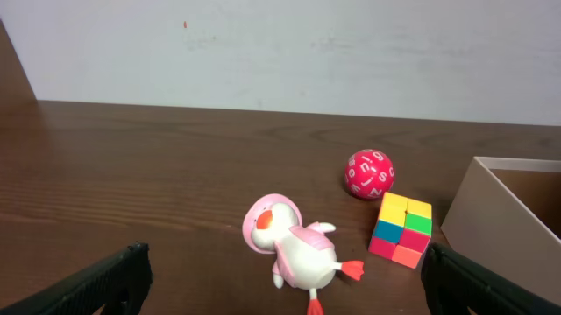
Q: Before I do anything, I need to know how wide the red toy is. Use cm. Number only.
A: 5.8
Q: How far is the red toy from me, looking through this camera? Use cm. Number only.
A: 34.5
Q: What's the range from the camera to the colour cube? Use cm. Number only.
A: 27.8
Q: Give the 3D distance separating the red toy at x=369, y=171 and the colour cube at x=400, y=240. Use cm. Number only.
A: 9.3
